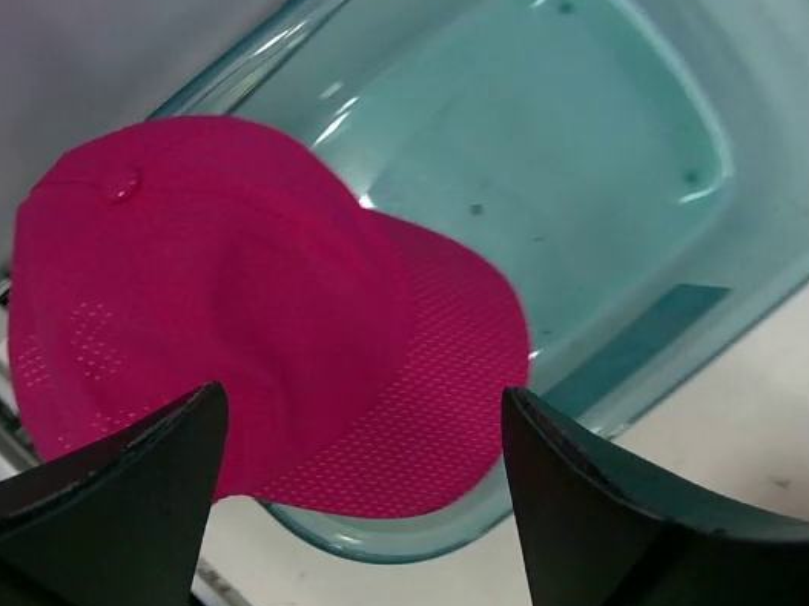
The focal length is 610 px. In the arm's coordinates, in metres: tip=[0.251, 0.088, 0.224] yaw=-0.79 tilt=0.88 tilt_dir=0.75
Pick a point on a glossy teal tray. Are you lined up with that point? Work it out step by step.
Glossy teal tray: pixel (591, 135)
Where the gripper would land, going straight down: (370, 362)
Offset right in the picture ≈ 0.132 m
Offset up in the picture ≈ 0.131 m
Picture right, in the arm's axes = (cos(yaw), sin(yaw)) = (cos(-0.79), sin(-0.79)) = (0.704, -0.710)
Picture up, in the arm's axes = (-sin(yaw), cos(yaw)) = (0.710, 0.704)
Move = offset right × picture right + offset up × picture up = 0.132 × (0.704, -0.710) + 0.131 × (0.710, 0.704) = (0.186, -0.001) m
Target = tip + move = (0.251, 0.088) + (0.186, -0.001) = (0.437, 0.087) m
Length of the move = √(0.186² + (-0.001)²) = 0.186 m
Lined up (within 0.02 m)? 0.186 ≥ 0.02, so no
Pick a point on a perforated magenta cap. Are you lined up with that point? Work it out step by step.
Perforated magenta cap: pixel (235, 304)
Where the gripper would land, going straight down: (370, 362)
Offset right in the picture ≈ -0.050 m
Offset up in the picture ≈ 0.025 m
Picture right, in the arm's axes = (cos(yaw), sin(yaw)) = (cos(-0.79), sin(-0.79)) = (0.704, -0.710)
Picture up, in the arm's axes = (-sin(yaw), cos(yaw)) = (0.710, 0.704)
Move = offset right × picture right + offset up × picture up = -0.050 × (0.704, -0.710) + 0.025 × (0.710, 0.704) = (-0.017, 0.053) m
Target = tip + move = (0.251, 0.088) + (-0.017, 0.053) = (0.234, 0.141) m
Length of the move = √((-0.017)² + 0.053²) = 0.056 m
Lined up (within 0.02 m)? 0.056 ≥ 0.02, so no
